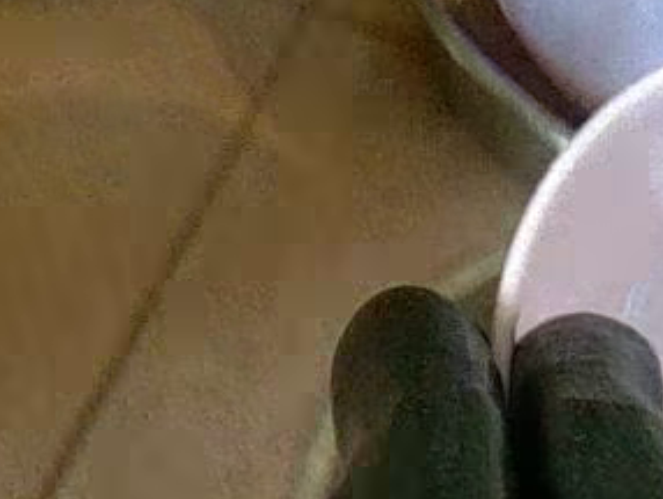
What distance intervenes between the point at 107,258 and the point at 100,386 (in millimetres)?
29

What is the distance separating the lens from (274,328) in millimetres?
182

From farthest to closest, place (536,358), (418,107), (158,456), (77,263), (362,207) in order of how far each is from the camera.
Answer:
(418,107), (362,207), (77,263), (158,456), (536,358)

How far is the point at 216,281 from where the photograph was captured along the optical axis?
0.615 ft

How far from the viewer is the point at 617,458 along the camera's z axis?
2.66 inches

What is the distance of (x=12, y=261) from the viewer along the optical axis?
0.593 ft

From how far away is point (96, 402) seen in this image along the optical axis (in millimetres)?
164

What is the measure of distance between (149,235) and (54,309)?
0.025m

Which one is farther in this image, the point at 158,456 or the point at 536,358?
the point at 158,456

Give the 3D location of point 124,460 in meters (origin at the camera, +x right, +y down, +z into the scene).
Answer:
(-0.034, 0.035, 0.158)

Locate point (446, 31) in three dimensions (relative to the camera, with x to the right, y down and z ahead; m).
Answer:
(0.025, -0.047, 0.206)

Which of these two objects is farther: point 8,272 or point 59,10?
point 59,10

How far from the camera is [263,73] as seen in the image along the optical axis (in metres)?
0.231

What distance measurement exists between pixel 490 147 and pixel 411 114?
21mm

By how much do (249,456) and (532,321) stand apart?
0.233ft

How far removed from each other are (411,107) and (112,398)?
0.356ft

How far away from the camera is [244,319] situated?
0.182 meters

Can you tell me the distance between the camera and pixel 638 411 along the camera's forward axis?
2.94 inches

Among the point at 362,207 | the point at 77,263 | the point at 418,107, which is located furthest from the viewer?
the point at 418,107

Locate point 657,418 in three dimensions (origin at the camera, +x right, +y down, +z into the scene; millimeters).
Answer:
(27, 14, 75)

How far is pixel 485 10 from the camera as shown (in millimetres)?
220

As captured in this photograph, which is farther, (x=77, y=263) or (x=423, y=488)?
(x=77, y=263)
